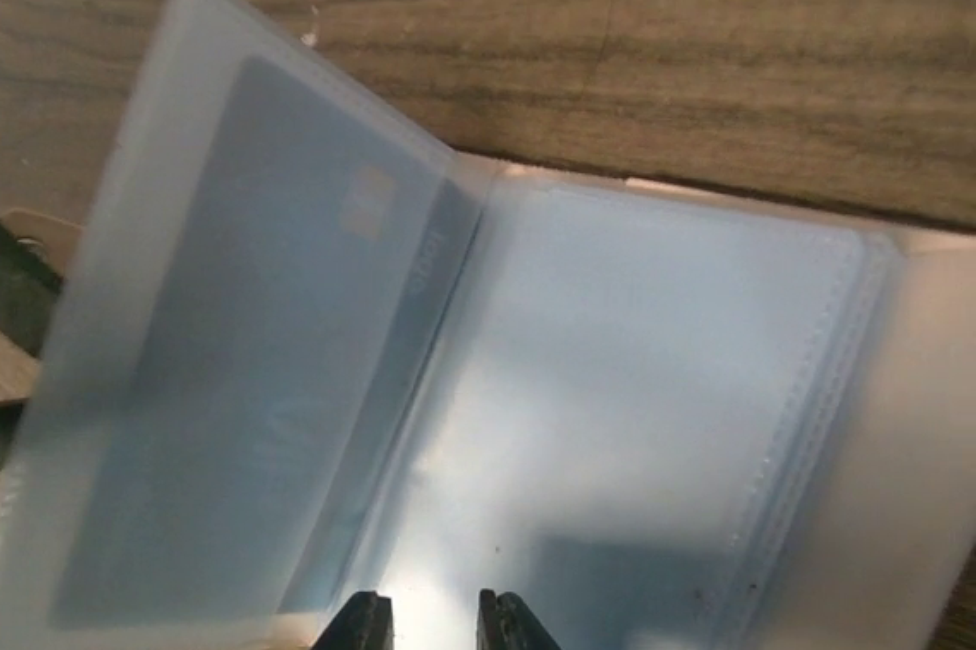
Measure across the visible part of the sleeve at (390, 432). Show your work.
Actual span ≈ 11.5 cm
Edge pixels: (54, 319), (938, 616)
Span in pixels = √((938 - 54)² + (616 - 319)²) = 933 px
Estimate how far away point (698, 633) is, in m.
0.09
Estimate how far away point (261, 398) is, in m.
0.11
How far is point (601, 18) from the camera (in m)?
0.12
